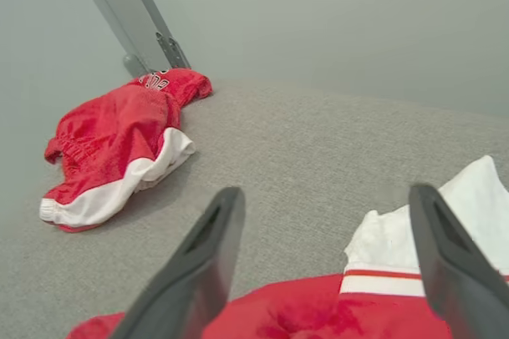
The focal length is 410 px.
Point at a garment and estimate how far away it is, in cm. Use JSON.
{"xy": [120, 143], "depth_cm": 37.8}
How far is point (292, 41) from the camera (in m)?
0.846
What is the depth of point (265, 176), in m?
0.373
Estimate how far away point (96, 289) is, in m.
0.333
